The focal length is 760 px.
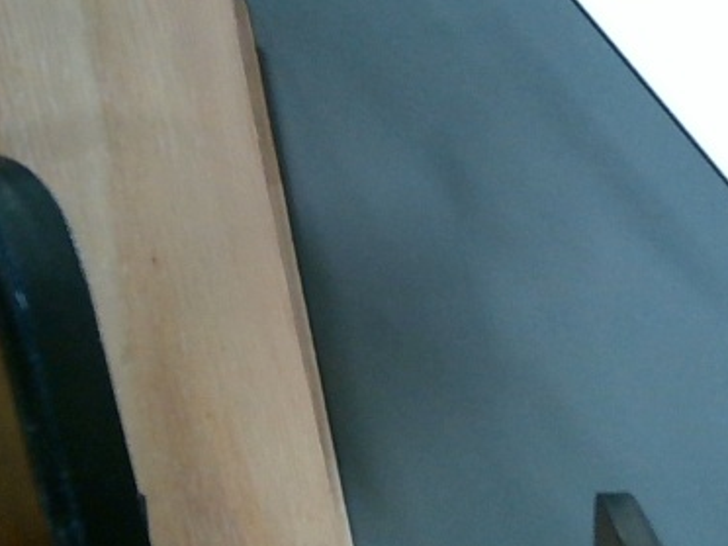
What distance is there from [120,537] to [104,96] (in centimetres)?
10.5

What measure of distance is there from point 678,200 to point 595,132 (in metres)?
0.047

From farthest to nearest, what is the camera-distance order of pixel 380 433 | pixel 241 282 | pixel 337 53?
pixel 380 433
pixel 337 53
pixel 241 282

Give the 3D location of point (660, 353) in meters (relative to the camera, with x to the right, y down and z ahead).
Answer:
(0.137, 0.037, 0.341)

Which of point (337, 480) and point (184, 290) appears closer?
point (184, 290)

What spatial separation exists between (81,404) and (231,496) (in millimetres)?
98

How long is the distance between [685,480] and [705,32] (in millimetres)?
204

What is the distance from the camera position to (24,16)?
0.524 feet

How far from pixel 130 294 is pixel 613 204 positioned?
23.2 centimetres

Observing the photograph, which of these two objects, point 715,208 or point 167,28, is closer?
point 167,28

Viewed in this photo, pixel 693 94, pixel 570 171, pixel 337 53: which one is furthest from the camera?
pixel 337 53

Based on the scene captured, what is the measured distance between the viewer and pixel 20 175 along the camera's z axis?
111 millimetres

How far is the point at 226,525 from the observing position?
7.62 inches

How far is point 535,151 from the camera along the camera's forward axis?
346 mm

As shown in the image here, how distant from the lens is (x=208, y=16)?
0.215m

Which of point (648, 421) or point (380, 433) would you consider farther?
point (380, 433)

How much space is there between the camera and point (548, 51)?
0.332 m

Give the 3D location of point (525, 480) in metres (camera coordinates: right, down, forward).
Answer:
(0.084, 0.108, 0.391)

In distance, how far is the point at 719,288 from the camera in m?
0.321

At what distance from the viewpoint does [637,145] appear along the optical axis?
12.73 inches

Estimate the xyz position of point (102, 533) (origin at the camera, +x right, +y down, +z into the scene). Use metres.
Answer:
(-0.037, 0.037, 0.110)

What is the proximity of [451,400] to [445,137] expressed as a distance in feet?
0.452

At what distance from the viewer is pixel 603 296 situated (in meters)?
0.347
